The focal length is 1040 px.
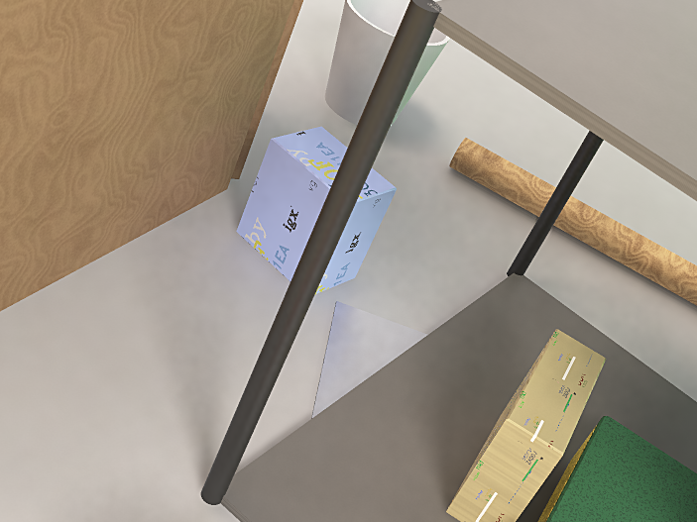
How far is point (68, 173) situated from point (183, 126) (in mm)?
86

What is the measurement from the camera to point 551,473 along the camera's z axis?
54.0 centimetres

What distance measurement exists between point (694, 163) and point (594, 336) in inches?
14.49

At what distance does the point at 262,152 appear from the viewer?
0.692 meters

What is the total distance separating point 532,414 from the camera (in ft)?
1.516

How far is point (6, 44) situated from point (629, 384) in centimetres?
41.1

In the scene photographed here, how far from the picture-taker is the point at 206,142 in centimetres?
58.1

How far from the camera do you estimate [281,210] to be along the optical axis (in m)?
0.584

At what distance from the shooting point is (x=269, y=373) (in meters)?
0.406

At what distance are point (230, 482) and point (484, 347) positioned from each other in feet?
0.679

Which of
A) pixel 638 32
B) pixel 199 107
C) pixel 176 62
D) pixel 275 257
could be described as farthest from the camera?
pixel 275 257

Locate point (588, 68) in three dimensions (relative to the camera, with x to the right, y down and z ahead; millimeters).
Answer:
(75, -60, 327)

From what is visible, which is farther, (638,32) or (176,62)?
(176,62)

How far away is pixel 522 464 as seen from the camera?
46.0 cm

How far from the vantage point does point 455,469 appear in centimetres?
51.7

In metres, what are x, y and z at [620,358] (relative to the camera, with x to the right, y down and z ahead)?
(0.169, 0.060, 0.645)

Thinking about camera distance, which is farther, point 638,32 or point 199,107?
point 199,107

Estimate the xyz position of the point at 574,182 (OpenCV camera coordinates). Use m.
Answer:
(0.138, -0.048, 0.635)

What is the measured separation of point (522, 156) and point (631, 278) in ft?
0.478

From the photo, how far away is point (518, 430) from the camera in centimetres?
45.4

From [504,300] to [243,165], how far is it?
0.183 metres

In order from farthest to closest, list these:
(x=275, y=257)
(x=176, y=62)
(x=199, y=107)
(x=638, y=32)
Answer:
1. (x=275, y=257)
2. (x=199, y=107)
3. (x=176, y=62)
4. (x=638, y=32)
